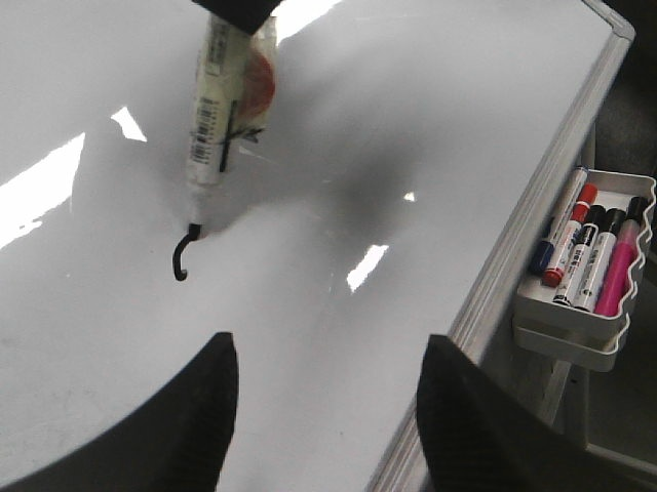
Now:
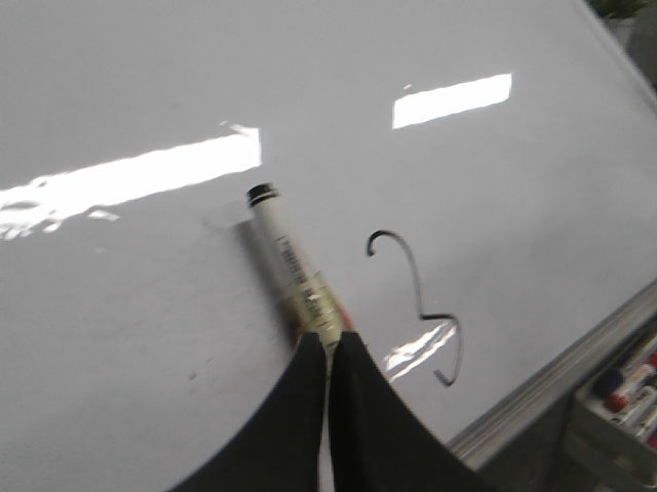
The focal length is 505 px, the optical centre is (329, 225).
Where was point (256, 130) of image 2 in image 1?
out of view
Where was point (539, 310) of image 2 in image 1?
[430, 242]
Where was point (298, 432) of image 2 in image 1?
on the gripper
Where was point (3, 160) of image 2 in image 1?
out of view
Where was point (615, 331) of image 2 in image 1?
[524, 225]
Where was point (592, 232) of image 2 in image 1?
[466, 116]
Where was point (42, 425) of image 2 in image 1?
out of view
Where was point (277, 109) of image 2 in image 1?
out of view
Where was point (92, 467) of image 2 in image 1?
out of view
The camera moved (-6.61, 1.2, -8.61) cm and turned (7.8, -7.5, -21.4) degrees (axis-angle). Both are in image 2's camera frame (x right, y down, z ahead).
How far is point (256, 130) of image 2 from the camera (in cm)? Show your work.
Match in image 1: out of view, so can't triangulate
Depth: about 28.0 cm
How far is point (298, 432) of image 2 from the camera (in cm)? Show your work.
Match in image 1: it moves with the camera, so can't triangulate
Depth: about 7.4 cm
